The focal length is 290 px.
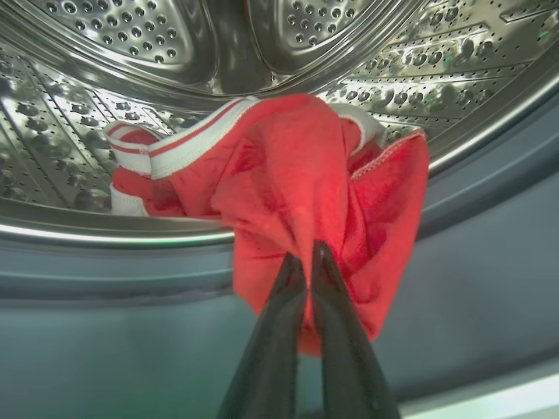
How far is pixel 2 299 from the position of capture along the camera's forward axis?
106 millimetres

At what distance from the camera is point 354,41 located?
344mm

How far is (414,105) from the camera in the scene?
278 mm

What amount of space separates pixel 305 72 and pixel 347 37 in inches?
2.55

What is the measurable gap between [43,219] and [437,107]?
0.30 metres

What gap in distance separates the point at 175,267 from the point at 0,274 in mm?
60

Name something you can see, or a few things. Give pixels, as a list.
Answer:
- grey rubber ring (518,191)

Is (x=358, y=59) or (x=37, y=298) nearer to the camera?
(x=37, y=298)

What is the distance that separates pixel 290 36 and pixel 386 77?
0.13 m

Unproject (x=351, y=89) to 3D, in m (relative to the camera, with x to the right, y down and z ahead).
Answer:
(0.089, -0.147, 0.345)

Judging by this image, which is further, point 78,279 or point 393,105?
point 393,105

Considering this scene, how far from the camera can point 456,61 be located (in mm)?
252

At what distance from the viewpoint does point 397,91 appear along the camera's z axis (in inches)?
11.78

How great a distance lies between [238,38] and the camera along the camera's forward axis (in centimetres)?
34.6

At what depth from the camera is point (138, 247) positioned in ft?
0.43

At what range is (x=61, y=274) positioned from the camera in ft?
0.39

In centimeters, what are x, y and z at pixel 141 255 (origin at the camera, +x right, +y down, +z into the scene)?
(-6.1, 2.1, 13.2)

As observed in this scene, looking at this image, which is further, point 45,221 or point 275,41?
point 275,41
